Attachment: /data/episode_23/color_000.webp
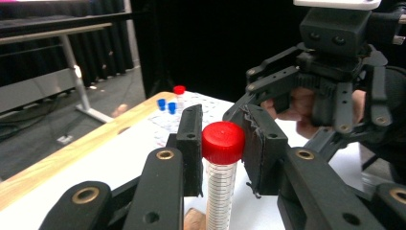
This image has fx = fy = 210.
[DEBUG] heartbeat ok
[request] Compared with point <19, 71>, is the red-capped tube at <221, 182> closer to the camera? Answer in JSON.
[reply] {"value": true}
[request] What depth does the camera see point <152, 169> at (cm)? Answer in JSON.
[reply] {"value_cm": 6.1}
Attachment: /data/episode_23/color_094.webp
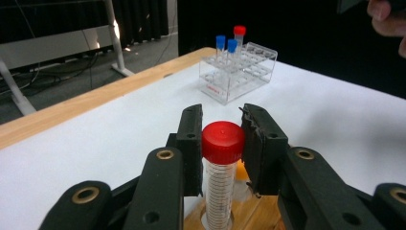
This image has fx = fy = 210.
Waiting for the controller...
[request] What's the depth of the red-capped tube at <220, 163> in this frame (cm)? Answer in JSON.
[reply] {"value_cm": 8.9}
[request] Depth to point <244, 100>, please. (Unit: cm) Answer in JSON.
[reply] {"value_cm": 42.2}
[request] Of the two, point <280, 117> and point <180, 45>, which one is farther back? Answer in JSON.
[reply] {"value": "point <180, 45>"}
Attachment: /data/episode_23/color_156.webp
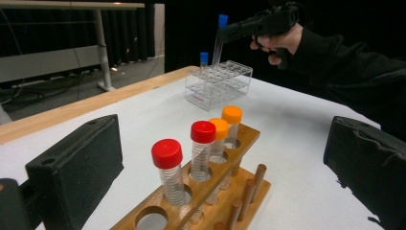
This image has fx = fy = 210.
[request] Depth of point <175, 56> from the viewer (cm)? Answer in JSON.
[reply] {"value_cm": 162.1}
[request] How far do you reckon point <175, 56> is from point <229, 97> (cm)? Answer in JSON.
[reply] {"value_cm": 119.8}
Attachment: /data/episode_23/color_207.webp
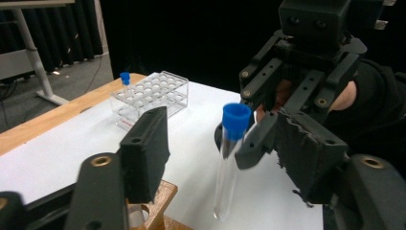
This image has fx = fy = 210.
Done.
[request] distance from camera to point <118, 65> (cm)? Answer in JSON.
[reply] {"value_cm": 154.1}
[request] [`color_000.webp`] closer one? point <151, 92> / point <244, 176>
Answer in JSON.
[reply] {"value": "point <244, 176>"}
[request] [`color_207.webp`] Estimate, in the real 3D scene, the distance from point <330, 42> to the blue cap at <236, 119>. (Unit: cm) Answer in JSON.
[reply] {"value_cm": 10.6}
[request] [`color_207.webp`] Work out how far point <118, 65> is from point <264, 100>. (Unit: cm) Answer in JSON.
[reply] {"value_cm": 156.2}
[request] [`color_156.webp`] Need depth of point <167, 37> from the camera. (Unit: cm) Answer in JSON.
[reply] {"value_cm": 156.4}
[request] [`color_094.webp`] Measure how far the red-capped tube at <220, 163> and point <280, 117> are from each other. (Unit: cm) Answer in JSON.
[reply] {"value_cm": 32.3}
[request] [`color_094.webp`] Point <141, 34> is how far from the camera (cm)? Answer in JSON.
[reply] {"value_cm": 237.3}
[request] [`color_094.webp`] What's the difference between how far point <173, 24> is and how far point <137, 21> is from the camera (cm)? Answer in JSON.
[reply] {"value_cm": 47.7}
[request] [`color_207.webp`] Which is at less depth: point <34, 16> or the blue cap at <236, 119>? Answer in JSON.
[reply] {"value": "blue cap at <236, 119>"}
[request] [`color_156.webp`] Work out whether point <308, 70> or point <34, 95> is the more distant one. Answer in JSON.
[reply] {"value": "point <34, 95>"}
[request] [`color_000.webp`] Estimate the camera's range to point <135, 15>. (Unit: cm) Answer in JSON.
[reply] {"value_cm": 130.3}
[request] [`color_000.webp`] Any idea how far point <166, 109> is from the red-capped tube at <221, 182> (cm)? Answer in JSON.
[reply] {"value_cm": 35.9}
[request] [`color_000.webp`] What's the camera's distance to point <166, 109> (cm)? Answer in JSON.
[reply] {"value_cm": 44.4}
